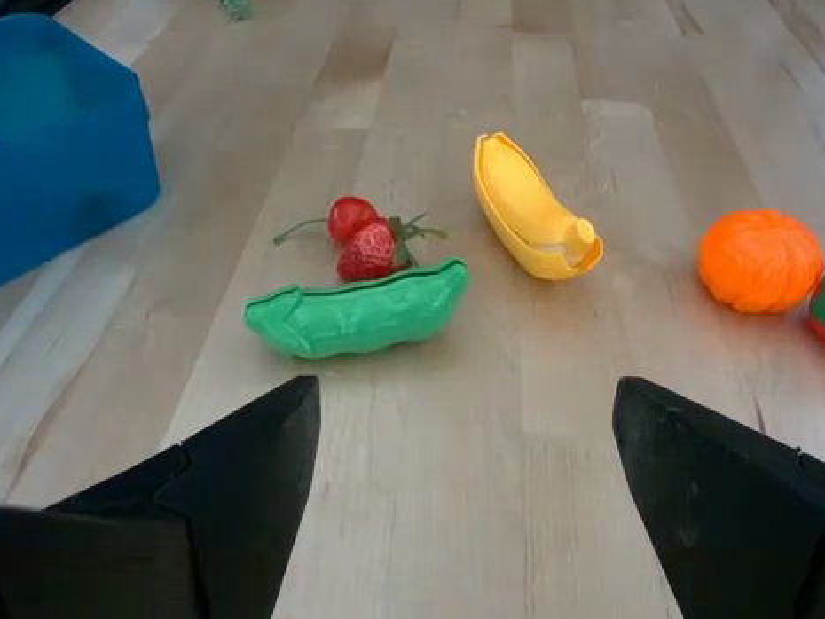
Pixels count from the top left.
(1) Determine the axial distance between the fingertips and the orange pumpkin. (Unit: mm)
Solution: 144
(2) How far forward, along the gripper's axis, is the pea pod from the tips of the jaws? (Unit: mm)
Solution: 118
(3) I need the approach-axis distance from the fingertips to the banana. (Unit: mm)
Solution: 150
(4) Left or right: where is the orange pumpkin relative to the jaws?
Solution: right
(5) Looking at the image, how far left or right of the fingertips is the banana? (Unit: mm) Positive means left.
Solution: -48
